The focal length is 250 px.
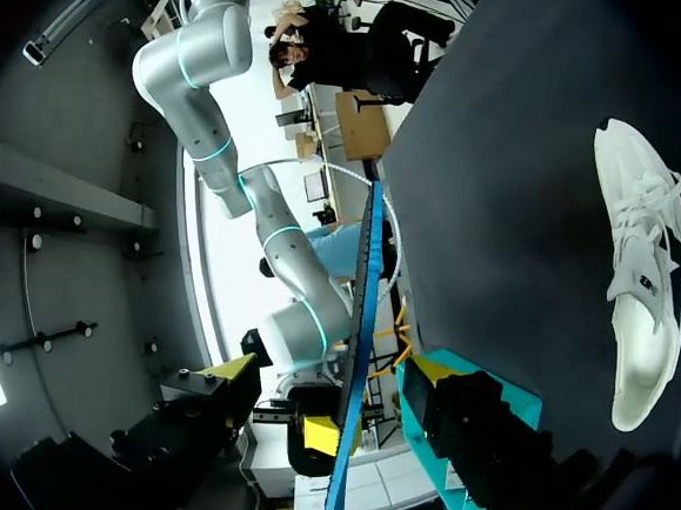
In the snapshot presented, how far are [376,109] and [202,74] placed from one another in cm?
278.9

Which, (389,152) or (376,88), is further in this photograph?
(376,88)

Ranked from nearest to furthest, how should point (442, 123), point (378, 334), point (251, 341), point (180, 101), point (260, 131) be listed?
point (180, 101), point (442, 123), point (251, 341), point (378, 334), point (260, 131)

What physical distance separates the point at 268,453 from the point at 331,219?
347.4 cm

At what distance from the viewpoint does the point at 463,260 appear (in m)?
0.51

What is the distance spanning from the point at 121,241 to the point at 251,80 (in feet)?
10.15

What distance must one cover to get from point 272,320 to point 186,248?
2.87m

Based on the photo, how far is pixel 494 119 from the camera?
313 mm

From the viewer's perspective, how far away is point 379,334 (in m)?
2.26

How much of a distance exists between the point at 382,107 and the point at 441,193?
2.58m

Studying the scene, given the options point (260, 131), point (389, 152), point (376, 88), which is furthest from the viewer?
point (260, 131)

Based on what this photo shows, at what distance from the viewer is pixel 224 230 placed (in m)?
3.05

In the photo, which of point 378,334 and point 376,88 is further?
point 378,334

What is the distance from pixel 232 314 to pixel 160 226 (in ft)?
5.05

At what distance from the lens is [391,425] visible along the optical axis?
3.06 metres

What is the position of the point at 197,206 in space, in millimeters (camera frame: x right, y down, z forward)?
(-1883, -662, 2847)

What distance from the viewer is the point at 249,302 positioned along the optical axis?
119.70 inches

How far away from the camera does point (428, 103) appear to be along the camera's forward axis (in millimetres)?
489

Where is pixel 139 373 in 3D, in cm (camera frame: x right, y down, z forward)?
(-233.2, 135.2, 192.7)

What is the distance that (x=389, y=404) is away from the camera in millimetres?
3215

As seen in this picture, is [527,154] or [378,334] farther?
[378,334]

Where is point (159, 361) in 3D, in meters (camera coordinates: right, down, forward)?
(-2.378, 1.381, 2.405)

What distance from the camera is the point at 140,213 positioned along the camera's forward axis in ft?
7.22
